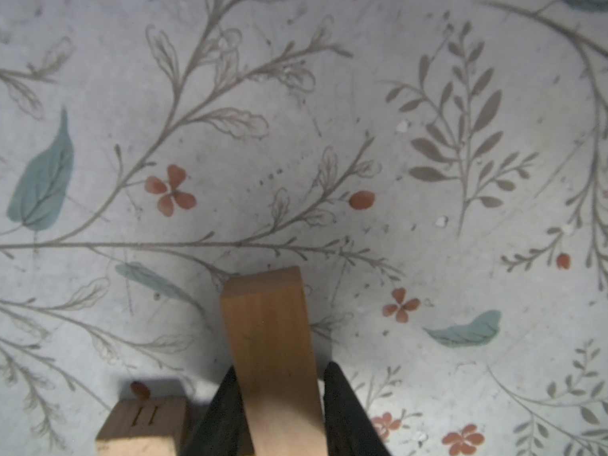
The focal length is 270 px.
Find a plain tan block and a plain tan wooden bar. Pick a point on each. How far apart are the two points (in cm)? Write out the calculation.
Plain tan block: pixel (142, 433), depth ≈ 8.4 cm
Plain tan wooden bar: pixel (264, 312), depth ≈ 7.6 cm
Offset in the image plane ≈ 5.4 cm
Depth offset = 8.4 - 7.6 = 0.8 cm
Total distance = sqrt(offset in the image plane^2 + depth offset^2) = sqrt(5.4^2 + 0.8^2) = 5.5 cm
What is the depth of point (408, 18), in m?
0.071
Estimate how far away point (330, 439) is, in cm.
8.3
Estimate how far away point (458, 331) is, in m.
0.095
